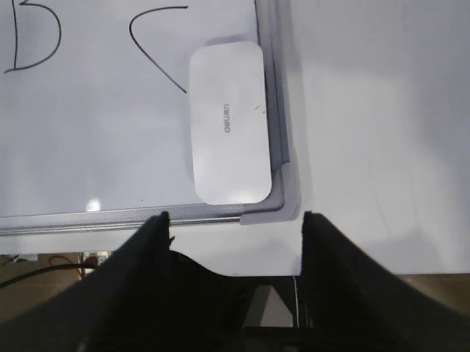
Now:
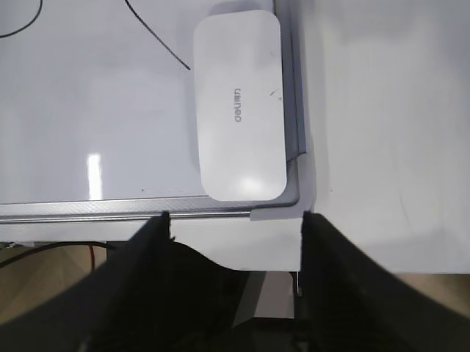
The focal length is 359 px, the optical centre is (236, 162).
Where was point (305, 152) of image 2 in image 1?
[288, 161]
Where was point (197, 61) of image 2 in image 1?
[192, 83]
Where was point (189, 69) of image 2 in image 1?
[186, 92]
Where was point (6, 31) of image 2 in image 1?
[21, 64]
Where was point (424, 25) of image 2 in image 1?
[387, 51]
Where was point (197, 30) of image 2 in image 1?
[192, 56]
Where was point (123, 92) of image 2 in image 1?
[126, 112]
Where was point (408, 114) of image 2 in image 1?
[379, 127]
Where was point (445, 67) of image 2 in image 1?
[408, 86]
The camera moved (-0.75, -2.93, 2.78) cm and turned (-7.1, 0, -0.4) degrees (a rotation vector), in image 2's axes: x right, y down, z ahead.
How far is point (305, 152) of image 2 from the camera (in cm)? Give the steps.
Match in image 1: (288, 161)
Lens distortion: small
Corrected for the turn = (288, 161) rotated by (7.1, 0, 0.4) degrees = (289, 117)
Disparity in y = 117 - 152 = -35 px
Pixels from centre = 117 - 162 = -45 px
Depth = (focal length * move down - pixels from centre * move ahead) / disparity = (359 * (-2.93) - (-45) * 2.78) / (-35) = (-1051.87 - (-125.1)) / (-35) = -926.77 / (-35) = 26.5 cm
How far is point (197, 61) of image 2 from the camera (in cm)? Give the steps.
Match in image 1: (192, 83)
Lens distortion: small
Corrected for the turn = (192, 83) rotated by (7.1, 0, 0.4) degrees = (191, 34)
Disparity in y = 34 - 61 = -27 px
Pixels from centre = 34 - 162 = -128 px
Depth = (focal length * move down - pixels from centre * move ahead) / disparity = (359 * (-2.93) - (-128) * 2.78) / (-27) = (-1051.87 - (-355.84)) / (-27) = -696.03 / (-27) = 25.8 cm
